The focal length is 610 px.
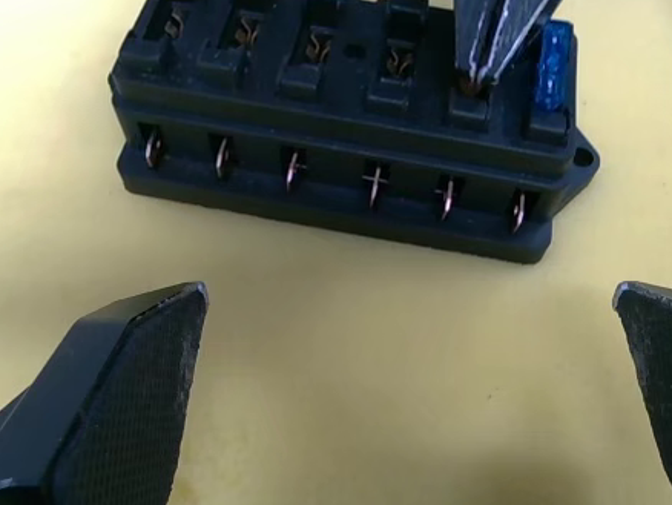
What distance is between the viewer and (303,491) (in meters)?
0.106

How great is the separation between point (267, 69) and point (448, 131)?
3.7 cm

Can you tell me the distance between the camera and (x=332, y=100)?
11.2 cm

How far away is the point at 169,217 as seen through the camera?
134 millimetres

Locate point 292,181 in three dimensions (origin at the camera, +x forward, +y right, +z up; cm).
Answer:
(12.2, -0.9, 1.5)

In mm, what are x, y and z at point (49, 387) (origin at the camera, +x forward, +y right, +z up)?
(65, -31, -14)

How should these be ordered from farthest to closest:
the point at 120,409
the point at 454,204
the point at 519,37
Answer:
the point at 454,204 > the point at 519,37 > the point at 120,409

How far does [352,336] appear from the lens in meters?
0.121

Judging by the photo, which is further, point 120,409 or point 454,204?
point 454,204

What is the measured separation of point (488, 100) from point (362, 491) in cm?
7.3

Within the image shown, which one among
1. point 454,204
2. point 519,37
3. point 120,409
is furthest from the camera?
point 454,204

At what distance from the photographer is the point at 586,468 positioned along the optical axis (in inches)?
4.13

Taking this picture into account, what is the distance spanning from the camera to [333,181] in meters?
0.123

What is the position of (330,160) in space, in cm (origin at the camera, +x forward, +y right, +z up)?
(11.8, -0.1, 1.8)

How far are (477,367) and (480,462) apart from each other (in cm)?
1.8

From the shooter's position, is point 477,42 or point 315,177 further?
point 315,177

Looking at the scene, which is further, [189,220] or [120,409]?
[189,220]

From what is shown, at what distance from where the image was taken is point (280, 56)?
11.8 cm

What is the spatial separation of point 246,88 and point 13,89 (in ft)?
0.245

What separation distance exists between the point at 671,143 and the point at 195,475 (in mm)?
130

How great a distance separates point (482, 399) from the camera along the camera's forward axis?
4.44 inches

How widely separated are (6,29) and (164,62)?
7.7 centimetres

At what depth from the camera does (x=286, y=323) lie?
12.2 centimetres
